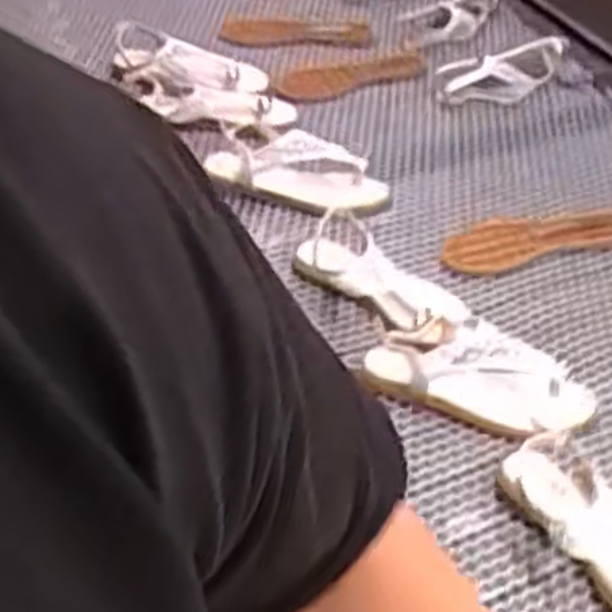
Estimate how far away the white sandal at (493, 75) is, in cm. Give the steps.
Edge pixels: (436, 87), (566, 51)
True size ≈ 20.7 cm
Apparent size = √((566 - 436)² + (87 - 51)²) = 135 px
Focal length ≈ 960 px
Distance from the camera = focal length × true size / apparent size = 960 × 20.7 / 135 = 147.2 cm
